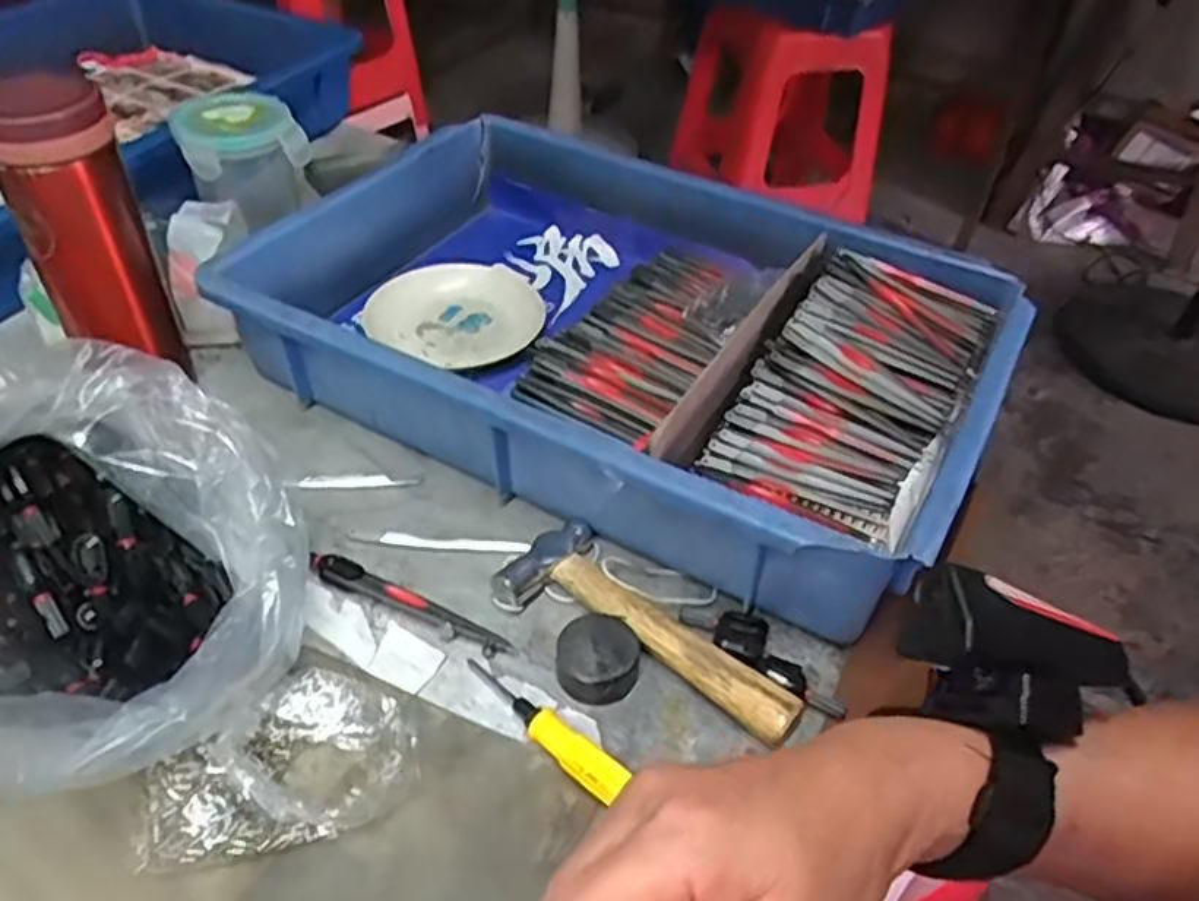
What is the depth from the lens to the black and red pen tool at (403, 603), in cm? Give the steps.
Edges: (310, 558), (504, 653)
Physical size across the view ≈ 10.8 cm
Size in pixels = √((504 - 310)² + (653 - 558)²) = 216 px
Focal length ≈ 890 px
Depth = focal length · physical size / size in pixels = 890 · 10.8 / 216 = 44.5 cm
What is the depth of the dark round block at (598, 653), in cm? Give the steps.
Edges: (598, 613), (598, 705)
Physical size across the view ≈ 4.3 cm
Size in pixels = 705 - 613 = 92 px
Depth = focal length · physical size / size in pixels = 890 · 4.3 / 92 = 41.6 cm
